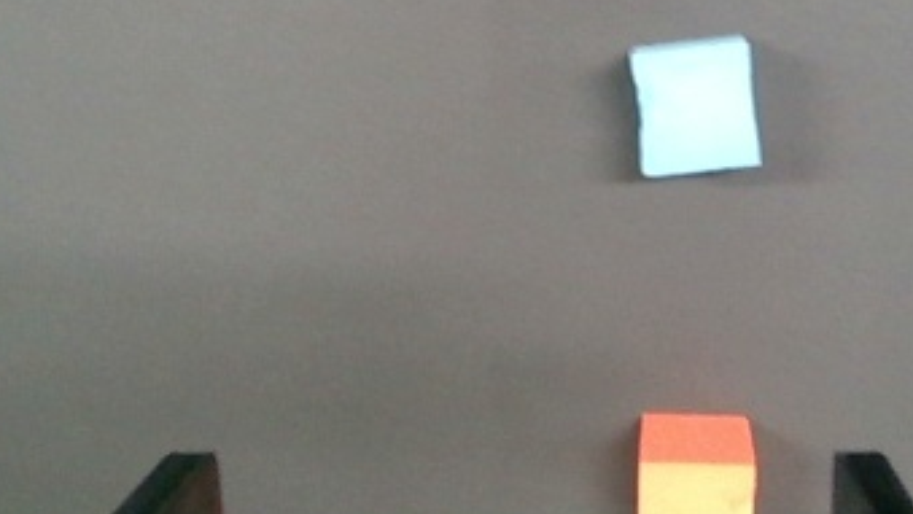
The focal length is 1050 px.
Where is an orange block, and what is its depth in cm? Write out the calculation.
Location: (696, 491)
Edges: (634, 495), (758, 495)
Apparent span = 758 − 634 = 124 px
Physical span ≈ 6.5 cm
Depth = focal length × physical span / apparent span = 1050 × 6.5 / 124 = 55.0 cm
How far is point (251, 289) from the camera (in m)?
0.612
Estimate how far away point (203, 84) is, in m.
0.598
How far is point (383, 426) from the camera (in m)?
0.616
